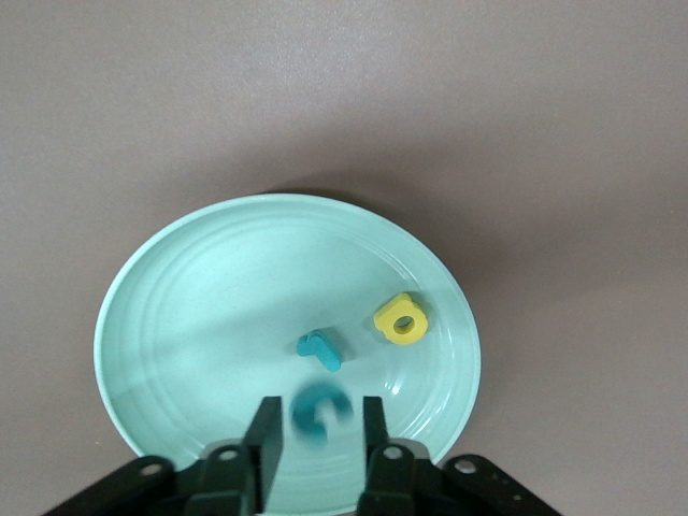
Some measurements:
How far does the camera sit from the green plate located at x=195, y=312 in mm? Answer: around 223 mm
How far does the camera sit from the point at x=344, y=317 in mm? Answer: around 227 mm
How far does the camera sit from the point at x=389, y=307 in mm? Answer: around 219 mm
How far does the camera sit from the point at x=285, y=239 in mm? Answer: around 208 mm
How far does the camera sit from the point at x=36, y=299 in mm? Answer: around 223 mm
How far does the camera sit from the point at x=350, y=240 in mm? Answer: around 209 mm
